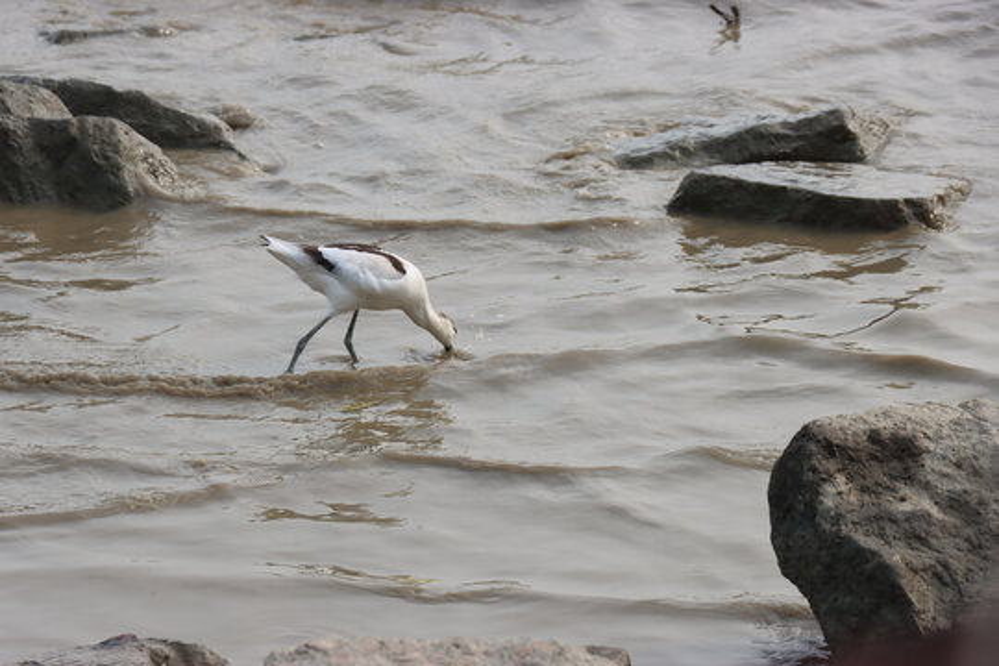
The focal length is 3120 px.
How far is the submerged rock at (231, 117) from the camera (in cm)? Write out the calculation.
Opposite edges: (207, 110), (256, 122)
Physical span ≈ 37.8 cm
Span in the image = √((256 − 207)² + (122 − 110)²) = 50 px
Distance = focal length × physical span / span in the image = 3120 × 37.8 / 50 = 2358.7 cm
